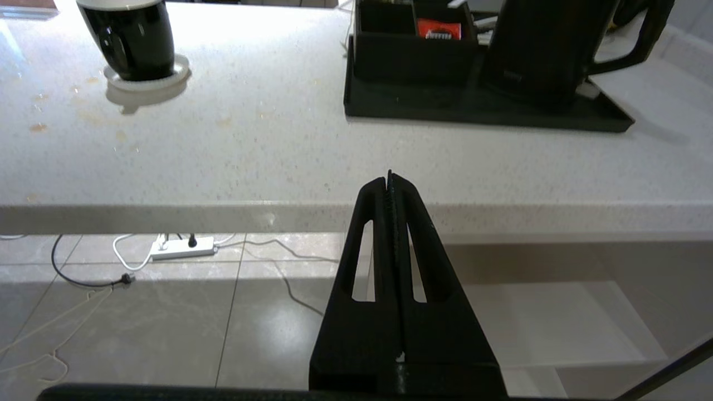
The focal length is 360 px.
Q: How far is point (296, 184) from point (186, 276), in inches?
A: 44.7 inches.
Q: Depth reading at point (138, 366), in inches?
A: 41.0 inches.
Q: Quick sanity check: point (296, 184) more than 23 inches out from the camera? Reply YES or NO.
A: NO.
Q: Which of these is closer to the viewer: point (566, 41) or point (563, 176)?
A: Point (563, 176).
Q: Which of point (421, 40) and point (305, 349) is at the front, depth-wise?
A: Point (421, 40).
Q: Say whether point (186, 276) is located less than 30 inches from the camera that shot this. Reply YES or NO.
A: NO.
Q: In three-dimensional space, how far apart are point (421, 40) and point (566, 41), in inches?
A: 6.7 inches.
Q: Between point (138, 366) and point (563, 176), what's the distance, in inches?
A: 47.4 inches.
